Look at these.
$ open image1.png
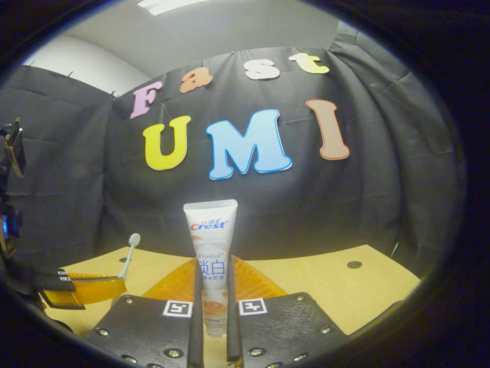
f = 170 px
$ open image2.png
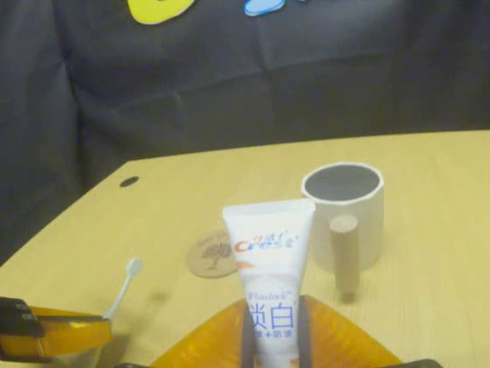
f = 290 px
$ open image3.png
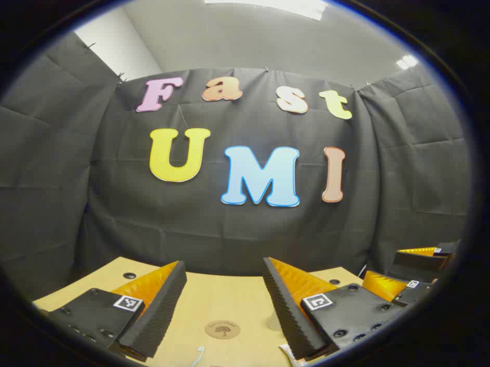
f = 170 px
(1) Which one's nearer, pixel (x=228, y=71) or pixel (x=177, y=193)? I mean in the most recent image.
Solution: pixel (x=177, y=193)
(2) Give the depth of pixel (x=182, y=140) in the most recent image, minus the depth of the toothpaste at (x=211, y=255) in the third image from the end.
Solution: 749mm
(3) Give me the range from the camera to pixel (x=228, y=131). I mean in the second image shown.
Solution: roughly 656mm
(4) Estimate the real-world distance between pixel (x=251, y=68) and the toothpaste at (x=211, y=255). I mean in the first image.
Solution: roughly 1006mm
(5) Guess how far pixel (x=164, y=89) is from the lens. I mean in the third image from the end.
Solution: roughly 808mm
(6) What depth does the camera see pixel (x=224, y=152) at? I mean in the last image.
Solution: roughly 868mm
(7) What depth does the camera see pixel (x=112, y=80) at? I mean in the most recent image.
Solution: roughly 812mm
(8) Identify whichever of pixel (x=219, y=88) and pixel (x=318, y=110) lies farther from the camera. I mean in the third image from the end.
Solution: pixel (x=219, y=88)
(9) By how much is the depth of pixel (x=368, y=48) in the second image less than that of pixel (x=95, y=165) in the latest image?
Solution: 331mm
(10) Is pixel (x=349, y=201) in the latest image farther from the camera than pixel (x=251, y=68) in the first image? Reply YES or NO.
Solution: YES
